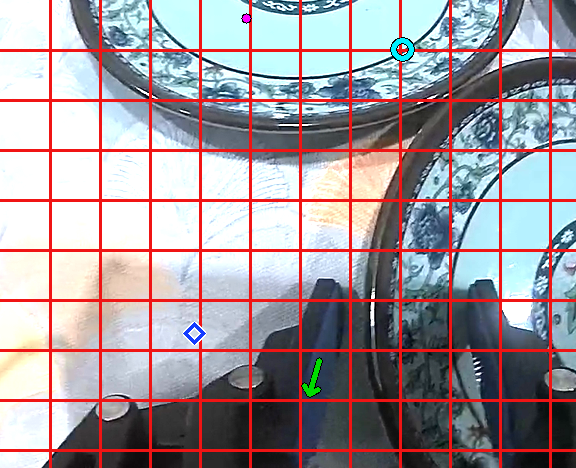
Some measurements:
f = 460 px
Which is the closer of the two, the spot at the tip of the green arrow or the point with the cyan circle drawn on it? The spot at the tip of the green arrow
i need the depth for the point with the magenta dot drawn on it 14.6 centimeters
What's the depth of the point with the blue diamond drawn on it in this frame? 12.6 centimeters
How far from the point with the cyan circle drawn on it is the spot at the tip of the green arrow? 11.3 centimeters
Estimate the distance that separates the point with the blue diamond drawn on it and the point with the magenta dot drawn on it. 10.4 centimeters
